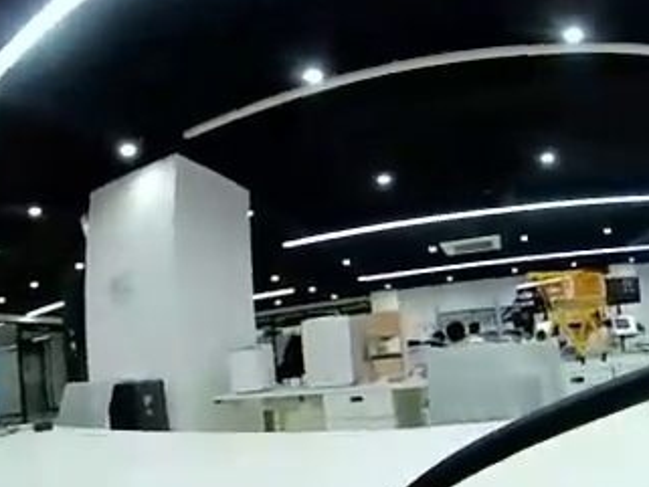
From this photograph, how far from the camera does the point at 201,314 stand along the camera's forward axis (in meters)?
2.99

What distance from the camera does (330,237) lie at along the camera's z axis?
5.38m

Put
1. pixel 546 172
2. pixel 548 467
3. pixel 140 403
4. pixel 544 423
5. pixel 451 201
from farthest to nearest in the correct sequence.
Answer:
pixel 451 201 > pixel 546 172 > pixel 140 403 > pixel 548 467 > pixel 544 423

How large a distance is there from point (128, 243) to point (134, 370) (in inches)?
36.86

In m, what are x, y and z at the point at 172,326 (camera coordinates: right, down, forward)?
(-1.025, 0.516, 2.709)

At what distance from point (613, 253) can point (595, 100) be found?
259.7 cm

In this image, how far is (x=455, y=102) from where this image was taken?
3297 millimetres

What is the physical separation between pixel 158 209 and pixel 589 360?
9.691 feet

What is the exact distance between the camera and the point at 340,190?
4.76 m

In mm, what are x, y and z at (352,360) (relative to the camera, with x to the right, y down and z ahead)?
(158, 665, 2361)

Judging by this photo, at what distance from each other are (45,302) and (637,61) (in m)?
6.89

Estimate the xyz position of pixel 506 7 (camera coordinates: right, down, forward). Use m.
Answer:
(1.045, -1.548, 2.210)

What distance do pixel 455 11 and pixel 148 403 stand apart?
3096 mm

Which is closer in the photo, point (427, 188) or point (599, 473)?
point (599, 473)

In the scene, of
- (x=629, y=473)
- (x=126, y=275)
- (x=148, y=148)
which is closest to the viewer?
(x=629, y=473)

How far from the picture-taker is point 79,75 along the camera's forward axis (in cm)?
245.6

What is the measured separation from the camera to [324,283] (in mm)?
5326

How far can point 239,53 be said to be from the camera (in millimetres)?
2639

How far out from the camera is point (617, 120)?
10.362ft

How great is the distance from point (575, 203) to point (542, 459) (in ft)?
15.68

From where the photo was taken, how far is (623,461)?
39.6 cm

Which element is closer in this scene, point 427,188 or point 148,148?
point 148,148

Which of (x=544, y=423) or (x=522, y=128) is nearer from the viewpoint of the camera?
(x=544, y=423)
